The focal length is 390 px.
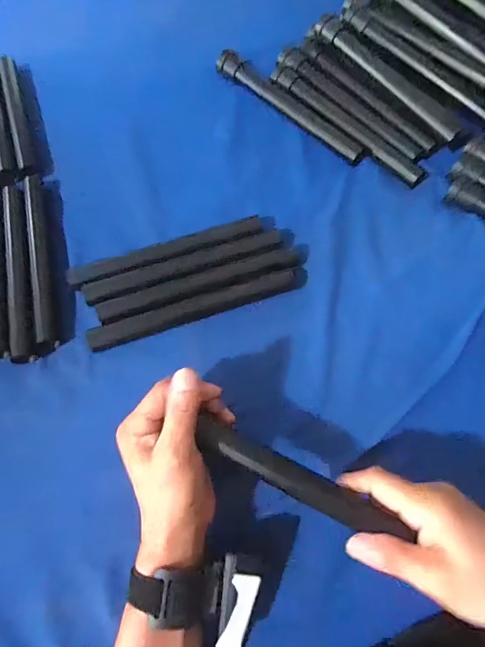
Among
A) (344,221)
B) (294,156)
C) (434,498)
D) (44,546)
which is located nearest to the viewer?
(434,498)

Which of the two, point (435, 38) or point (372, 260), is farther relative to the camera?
point (435, 38)

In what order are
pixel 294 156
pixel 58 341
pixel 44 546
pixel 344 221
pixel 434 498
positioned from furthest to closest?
pixel 294 156 → pixel 344 221 → pixel 58 341 → pixel 44 546 → pixel 434 498

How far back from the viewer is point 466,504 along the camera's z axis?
27.4cm

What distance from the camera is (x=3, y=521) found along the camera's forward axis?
35.1 centimetres

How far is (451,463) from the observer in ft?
1.17

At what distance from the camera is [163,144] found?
20.63 inches

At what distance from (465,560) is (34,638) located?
1.070 feet

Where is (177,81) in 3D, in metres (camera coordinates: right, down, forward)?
(-0.095, -0.351, 0.566)

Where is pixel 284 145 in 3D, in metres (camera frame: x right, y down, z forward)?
(0.055, -0.234, 0.513)

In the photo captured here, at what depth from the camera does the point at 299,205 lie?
478 mm

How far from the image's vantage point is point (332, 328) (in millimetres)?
415

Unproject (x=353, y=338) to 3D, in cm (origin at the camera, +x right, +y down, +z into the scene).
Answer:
(11.8, 1.6, 41.3)

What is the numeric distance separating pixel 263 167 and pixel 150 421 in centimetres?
36.5

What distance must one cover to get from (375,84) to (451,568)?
543 mm

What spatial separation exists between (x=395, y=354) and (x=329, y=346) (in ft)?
0.23

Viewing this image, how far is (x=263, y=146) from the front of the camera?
1.699ft

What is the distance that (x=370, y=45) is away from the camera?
529 millimetres

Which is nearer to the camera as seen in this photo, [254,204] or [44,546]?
[44,546]

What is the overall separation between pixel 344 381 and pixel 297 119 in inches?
13.86

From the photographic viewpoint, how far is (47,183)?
490 mm

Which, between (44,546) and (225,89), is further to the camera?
(225,89)

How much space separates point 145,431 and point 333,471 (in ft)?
0.56
